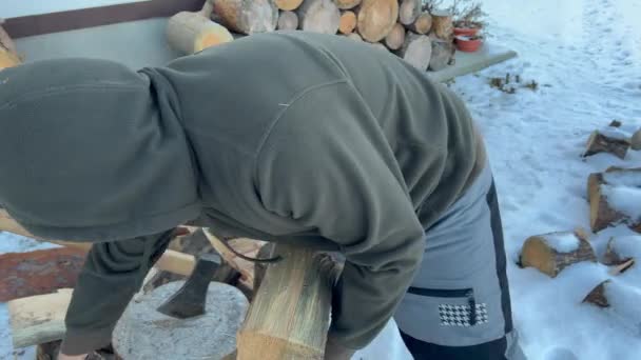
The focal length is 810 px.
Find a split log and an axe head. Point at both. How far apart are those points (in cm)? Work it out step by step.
Split log: at (556, 252), depth: about 275.9 cm
Axe head: at (192, 290), depth: about 186.2 cm
Offset in the image plane: about 109.3 cm
Depth offset = 275.9 - 186.2 = 89.7 cm
Total distance = sqrt(offset in the image plane^2 + depth offset^2) = sqrt(109.3^2 + 89.7^2) = 141.4 cm
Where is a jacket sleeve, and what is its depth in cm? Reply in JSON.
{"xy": [345, 204], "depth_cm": 140.3}
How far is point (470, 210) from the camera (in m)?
1.784
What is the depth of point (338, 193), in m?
1.385
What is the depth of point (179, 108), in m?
1.403
